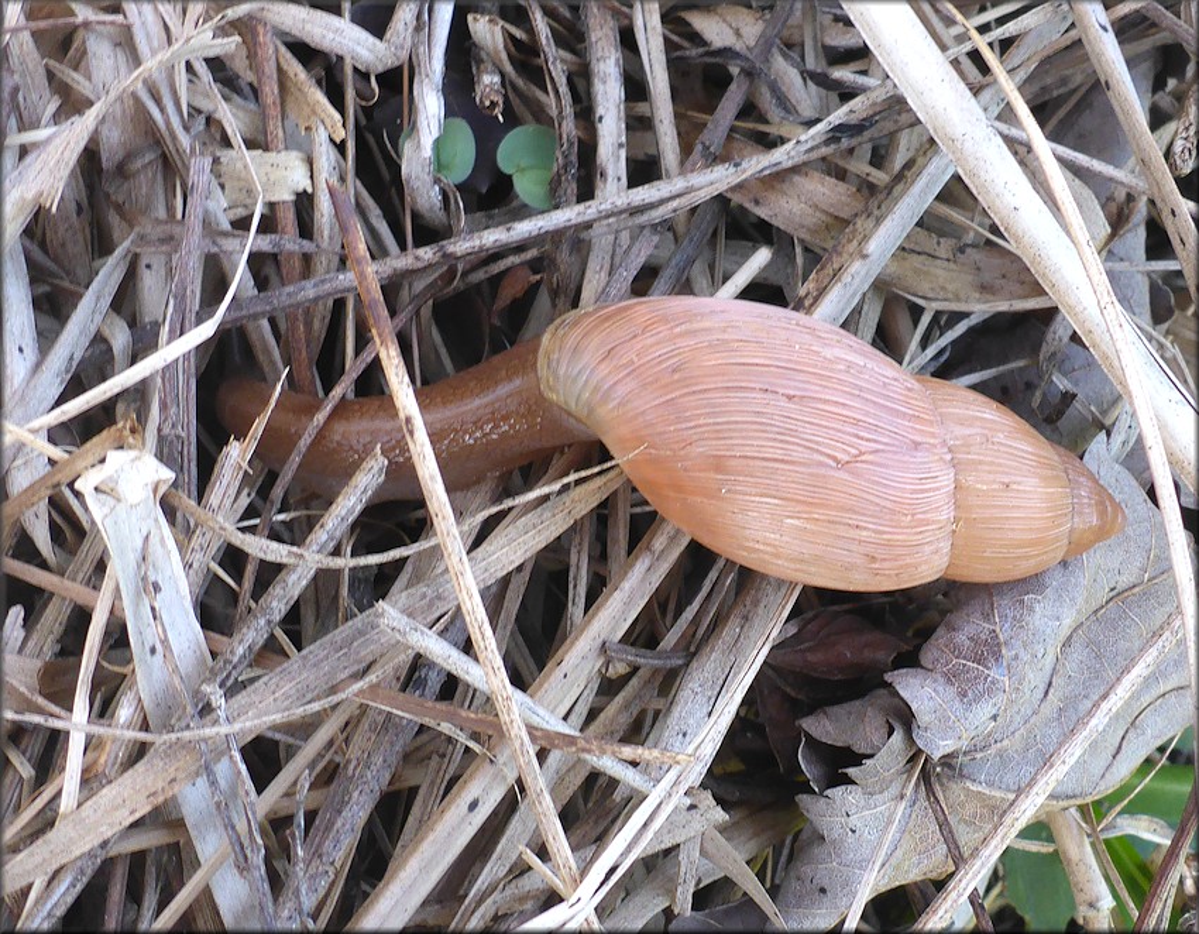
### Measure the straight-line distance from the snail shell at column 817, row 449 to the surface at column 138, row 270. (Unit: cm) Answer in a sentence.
I get 6.7 cm.

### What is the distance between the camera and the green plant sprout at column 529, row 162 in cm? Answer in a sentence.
It's about 13.7 cm away.

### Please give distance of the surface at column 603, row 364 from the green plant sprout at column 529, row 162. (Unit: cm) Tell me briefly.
roughly 2.8 cm

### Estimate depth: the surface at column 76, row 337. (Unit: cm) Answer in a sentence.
Its depth is about 12.7 cm.

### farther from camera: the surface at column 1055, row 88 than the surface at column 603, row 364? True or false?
true

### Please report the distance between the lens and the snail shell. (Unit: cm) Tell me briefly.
Depth: 11.5 cm.

